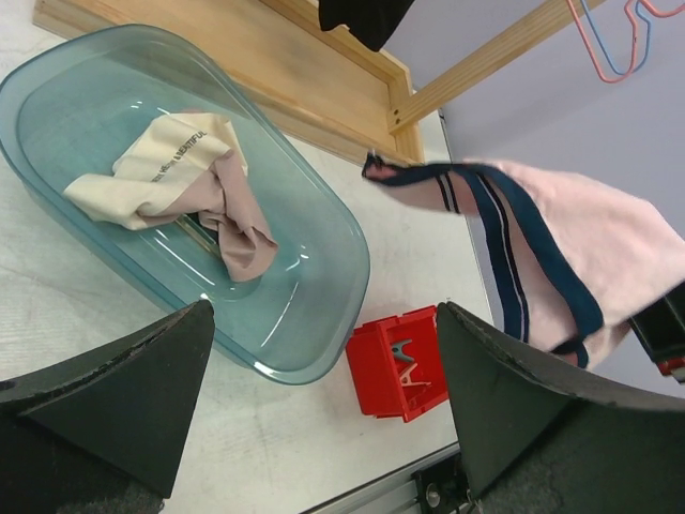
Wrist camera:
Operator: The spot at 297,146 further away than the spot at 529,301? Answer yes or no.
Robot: Yes
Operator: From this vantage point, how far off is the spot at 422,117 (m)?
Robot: About 0.743 m
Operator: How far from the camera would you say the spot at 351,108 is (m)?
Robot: About 0.723 m
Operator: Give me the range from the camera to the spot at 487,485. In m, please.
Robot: About 0.099 m
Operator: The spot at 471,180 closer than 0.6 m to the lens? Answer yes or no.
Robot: Yes
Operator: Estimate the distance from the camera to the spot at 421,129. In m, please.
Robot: About 0.890 m
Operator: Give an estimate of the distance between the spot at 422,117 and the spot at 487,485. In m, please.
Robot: About 0.723 m
